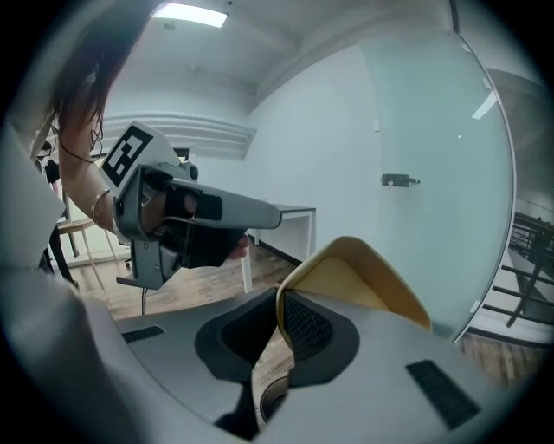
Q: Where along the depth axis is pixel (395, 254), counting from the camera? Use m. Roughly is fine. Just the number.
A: 0.74
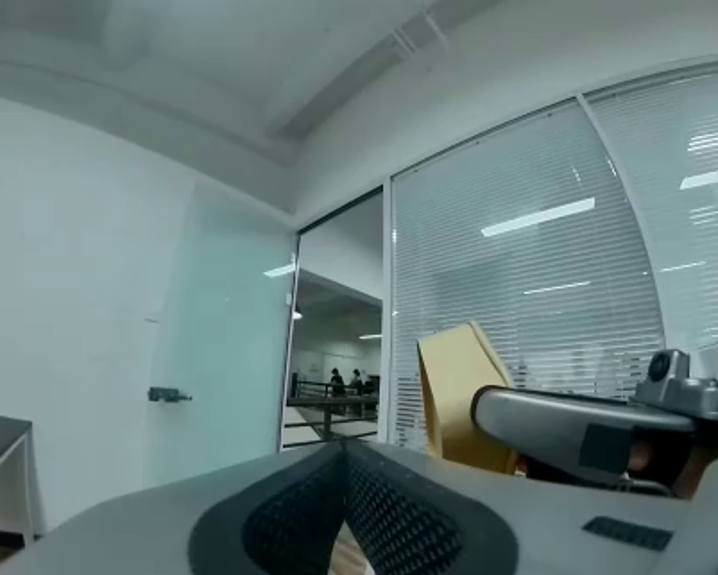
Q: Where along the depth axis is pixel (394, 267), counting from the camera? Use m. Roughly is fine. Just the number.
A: 1.57
